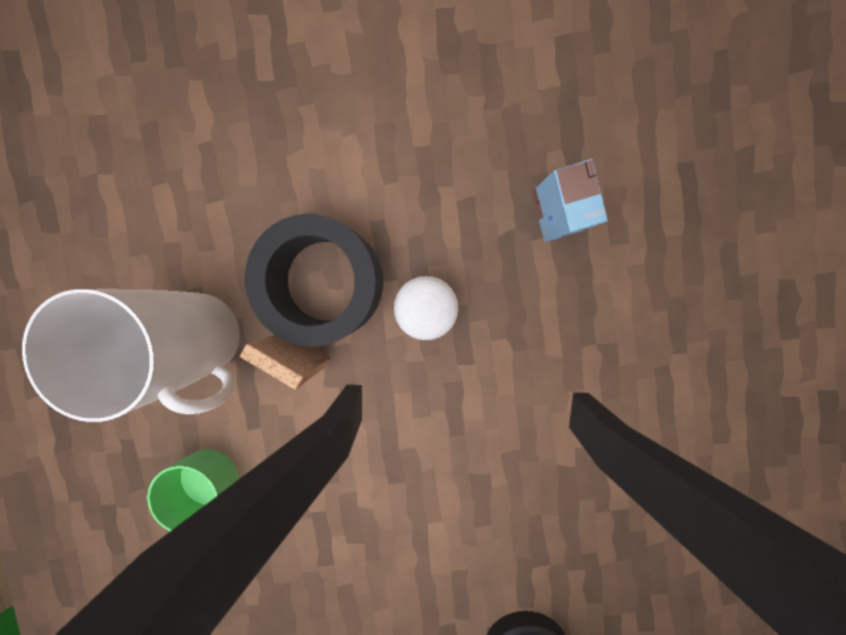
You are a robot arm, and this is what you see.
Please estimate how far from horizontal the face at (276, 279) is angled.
Approx. 90°.
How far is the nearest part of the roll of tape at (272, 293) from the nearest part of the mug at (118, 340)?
Approx. 4 centimeters.
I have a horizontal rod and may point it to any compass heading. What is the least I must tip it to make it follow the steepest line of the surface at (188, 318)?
Approx. 88°.
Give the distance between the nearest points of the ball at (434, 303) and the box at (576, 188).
Approx. 10 centimeters.
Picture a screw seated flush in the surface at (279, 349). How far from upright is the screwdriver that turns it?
Approx. 90°.
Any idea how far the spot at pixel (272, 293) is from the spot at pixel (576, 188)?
Approx. 26 centimeters.
